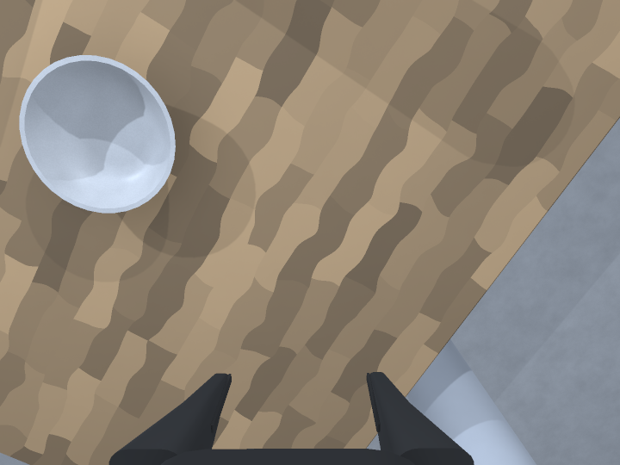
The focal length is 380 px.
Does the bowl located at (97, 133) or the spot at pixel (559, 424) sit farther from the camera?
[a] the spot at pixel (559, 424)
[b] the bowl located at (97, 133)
a
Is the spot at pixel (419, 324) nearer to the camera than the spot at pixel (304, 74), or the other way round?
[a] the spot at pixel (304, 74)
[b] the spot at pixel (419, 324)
a
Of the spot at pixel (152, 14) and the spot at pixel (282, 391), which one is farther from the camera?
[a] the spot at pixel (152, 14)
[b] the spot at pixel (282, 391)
b
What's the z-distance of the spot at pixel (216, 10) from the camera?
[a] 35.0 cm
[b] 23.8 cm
b
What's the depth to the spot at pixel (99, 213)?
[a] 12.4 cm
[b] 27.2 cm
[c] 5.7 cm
b
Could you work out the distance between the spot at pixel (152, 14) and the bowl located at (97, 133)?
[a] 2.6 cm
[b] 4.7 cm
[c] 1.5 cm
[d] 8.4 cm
d
